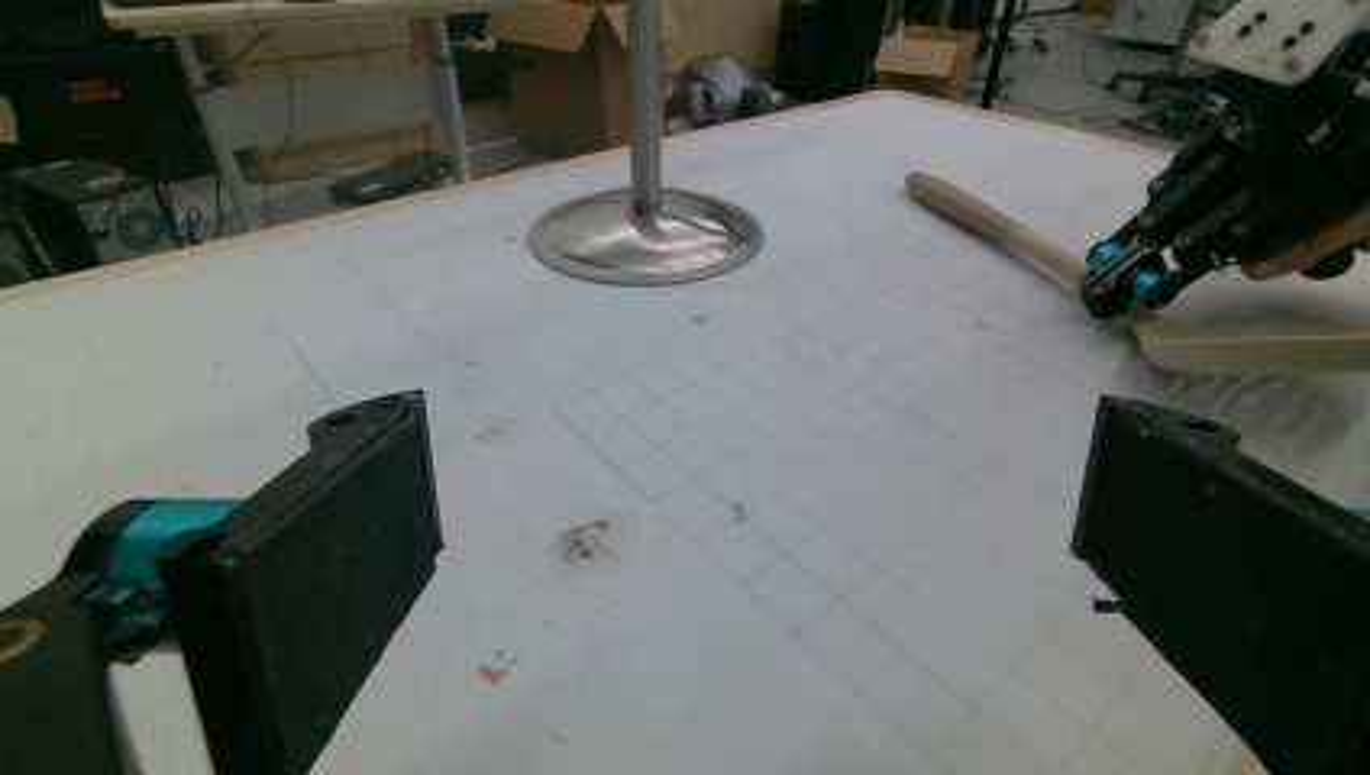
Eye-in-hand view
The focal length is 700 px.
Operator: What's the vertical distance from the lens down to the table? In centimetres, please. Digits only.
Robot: 18.6
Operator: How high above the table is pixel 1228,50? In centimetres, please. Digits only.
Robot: 13.1
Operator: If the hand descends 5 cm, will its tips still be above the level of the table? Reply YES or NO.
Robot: YES
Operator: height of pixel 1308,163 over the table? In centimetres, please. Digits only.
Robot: 8.9
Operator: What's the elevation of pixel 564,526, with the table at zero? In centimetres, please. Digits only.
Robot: 0.0
